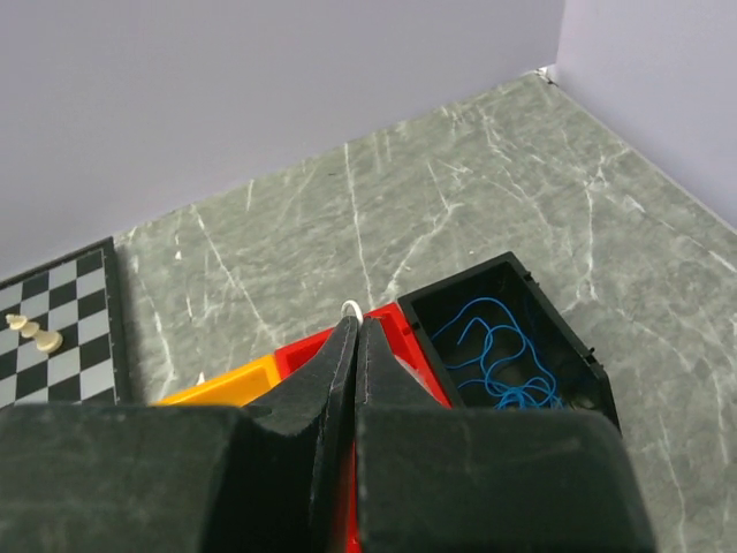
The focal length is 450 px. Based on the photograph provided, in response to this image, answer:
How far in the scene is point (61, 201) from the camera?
0.582 metres

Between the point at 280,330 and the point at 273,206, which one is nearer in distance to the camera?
the point at 280,330

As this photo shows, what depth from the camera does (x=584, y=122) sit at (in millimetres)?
634

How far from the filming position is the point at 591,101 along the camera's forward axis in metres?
0.682

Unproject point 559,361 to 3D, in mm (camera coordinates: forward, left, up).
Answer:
(405, -164, -78)

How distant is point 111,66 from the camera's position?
0.495 m

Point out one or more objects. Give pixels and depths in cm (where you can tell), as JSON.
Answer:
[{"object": "blue cables", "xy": [501, 358]}, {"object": "white cable", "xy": [352, 307]}, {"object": "black bin", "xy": [461, 277], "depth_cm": 42.2}]

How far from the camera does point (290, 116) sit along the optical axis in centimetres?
62.1

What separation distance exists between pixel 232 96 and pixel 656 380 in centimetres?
57.2

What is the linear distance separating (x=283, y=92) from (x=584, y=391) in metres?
0.498

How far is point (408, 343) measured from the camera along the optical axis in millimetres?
391

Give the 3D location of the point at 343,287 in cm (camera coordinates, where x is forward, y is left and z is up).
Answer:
(53.1, 3.9, -1.5)

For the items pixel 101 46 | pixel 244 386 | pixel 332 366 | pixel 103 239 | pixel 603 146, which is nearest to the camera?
pixel 332 366

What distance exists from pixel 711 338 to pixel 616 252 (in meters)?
0.124

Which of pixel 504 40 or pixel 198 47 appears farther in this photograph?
pixel 504 40

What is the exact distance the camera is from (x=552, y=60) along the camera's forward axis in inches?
28.36

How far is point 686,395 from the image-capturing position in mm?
407

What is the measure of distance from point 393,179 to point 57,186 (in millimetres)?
431
